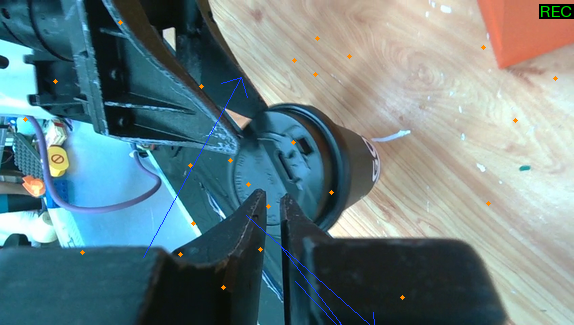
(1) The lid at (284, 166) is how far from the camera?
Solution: Roughly 174 mm
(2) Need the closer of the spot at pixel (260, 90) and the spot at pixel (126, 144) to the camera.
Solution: The spot at pixel (260, 90)
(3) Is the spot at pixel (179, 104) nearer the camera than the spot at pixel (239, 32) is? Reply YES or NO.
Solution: YES
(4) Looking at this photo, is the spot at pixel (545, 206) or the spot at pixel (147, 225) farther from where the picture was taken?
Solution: The spot at pixel (147, 225)
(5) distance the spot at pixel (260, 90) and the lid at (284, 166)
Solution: Roughly 186 mm
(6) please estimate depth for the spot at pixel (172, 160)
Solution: Roughly 434 mm
